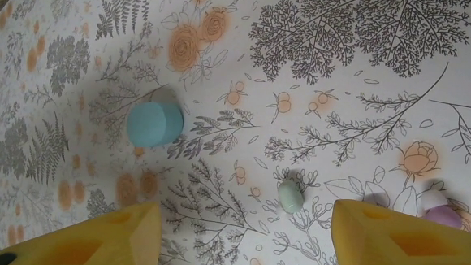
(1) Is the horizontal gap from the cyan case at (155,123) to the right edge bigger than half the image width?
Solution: Yes
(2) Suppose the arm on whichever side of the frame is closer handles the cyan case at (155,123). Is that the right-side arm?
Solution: No
